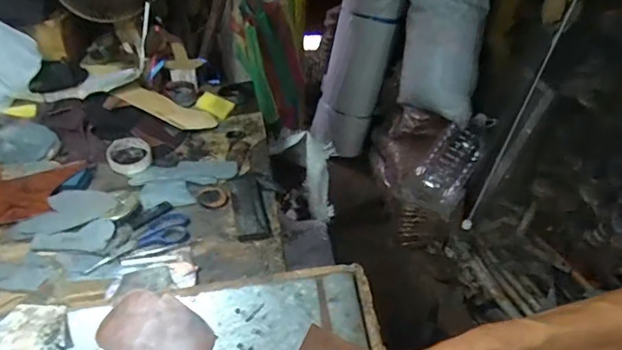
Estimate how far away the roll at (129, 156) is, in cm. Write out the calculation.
Endpoints: (105, 156), (152, 156)
True size ≈ 9.9 cm
Size in pixels = 152 - 105 = 47 px
Focal length ≈ 450 px
Distance from the camera = focal length × true size / size in pixels = 450 × 9.9 / 47 = 94.8 cm
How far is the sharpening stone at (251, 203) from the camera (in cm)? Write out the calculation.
Endpoints: (241, 176), (256, 240)
True size ≈ 12.0 cm
Size in pixels = √((256 - 241)² + (240 - 176)²) = 66 px
Distance from the camera = focal length × true size / size in pixels = 450 × 12.0 / 66 = 81.8 cm
